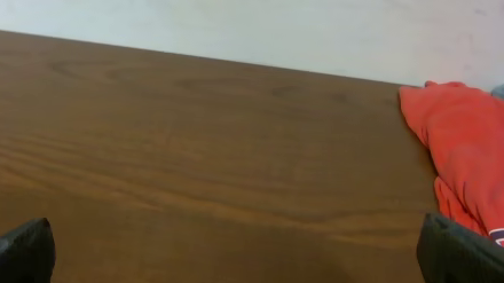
Q1. Ignoring left-right and up-down, how far ahead of the fingers along the gripper's pointing direction is the cloth @ [502, 197]?
A1. 200 millimeters

Q2. Quick one: is the cloth @ [502, 197] leftward of the tool tip? (Y/N)
A2. N

